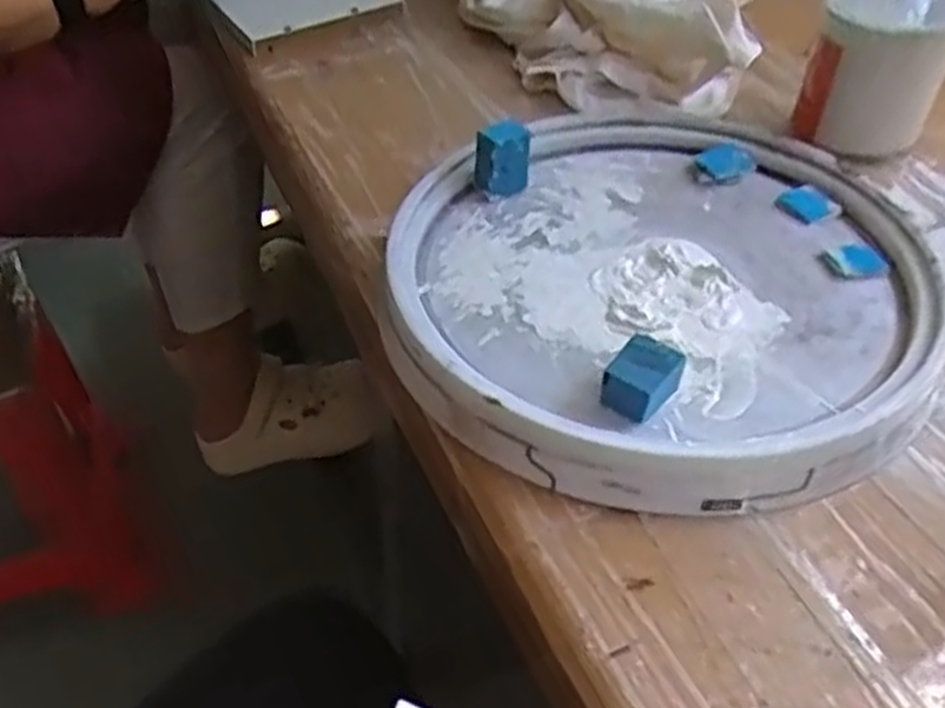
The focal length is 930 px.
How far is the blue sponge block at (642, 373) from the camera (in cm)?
44.9
